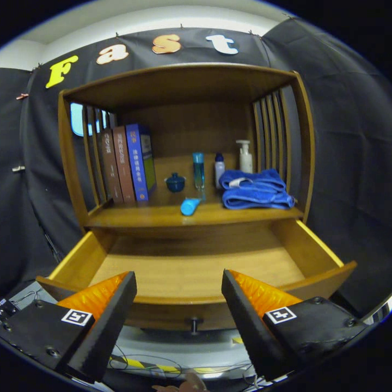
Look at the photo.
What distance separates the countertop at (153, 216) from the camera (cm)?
About 41.2 cm.

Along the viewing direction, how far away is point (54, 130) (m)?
Maybe 0.790 m.

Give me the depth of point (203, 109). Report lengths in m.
0.587 m, roughly.

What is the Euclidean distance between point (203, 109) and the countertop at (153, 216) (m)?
Roughly 0.475 m in a straight line.

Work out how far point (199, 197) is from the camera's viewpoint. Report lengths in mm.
Its depth is about 534 mm.

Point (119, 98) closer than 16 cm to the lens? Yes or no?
No

